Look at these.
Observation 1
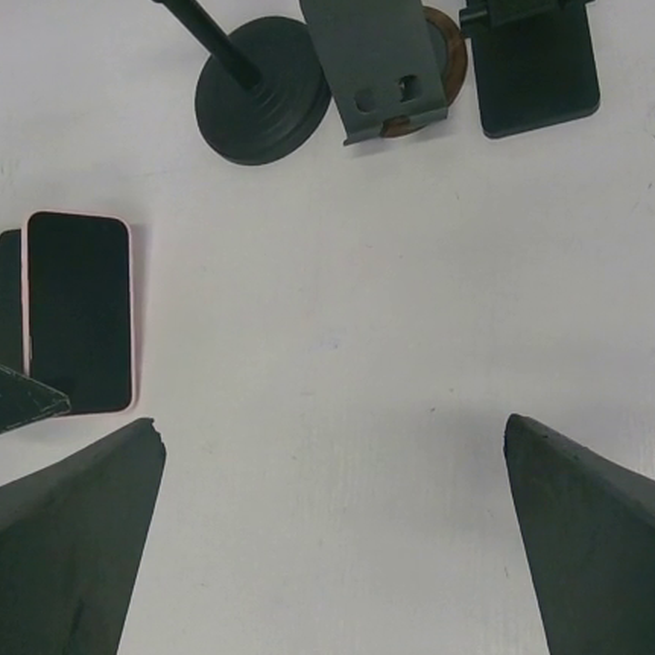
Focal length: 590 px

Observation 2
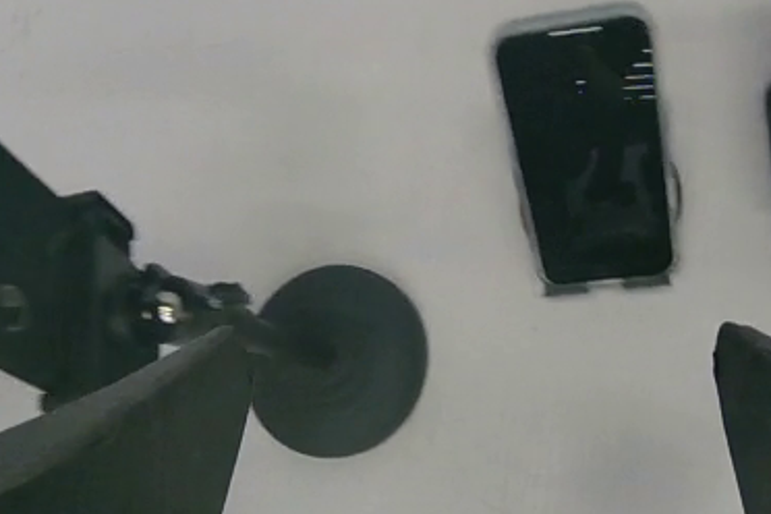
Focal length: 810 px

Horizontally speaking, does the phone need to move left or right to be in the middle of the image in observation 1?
right

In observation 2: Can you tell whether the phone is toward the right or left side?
right

